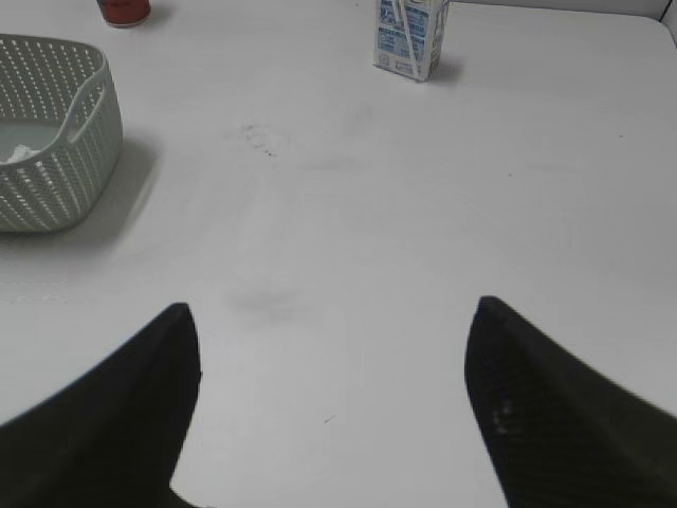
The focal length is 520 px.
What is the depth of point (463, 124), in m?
0.484
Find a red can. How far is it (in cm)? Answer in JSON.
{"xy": [116, 15], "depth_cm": 59.7}
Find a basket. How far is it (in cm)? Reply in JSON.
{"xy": [59, 82], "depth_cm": 45.7}
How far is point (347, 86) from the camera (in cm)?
52.5
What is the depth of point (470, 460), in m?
0.301
